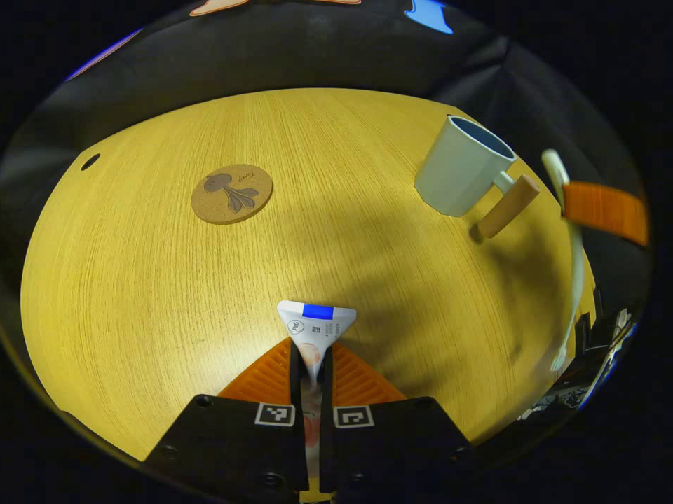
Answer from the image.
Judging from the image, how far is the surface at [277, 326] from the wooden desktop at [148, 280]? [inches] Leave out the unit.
5.0

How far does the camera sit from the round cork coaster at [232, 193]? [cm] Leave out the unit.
19.9

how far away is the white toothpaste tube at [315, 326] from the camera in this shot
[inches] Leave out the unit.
5.0

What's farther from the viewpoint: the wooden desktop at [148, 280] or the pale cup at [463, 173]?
pale cup

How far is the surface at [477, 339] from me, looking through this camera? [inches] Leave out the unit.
6.4

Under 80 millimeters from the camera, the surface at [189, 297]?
no

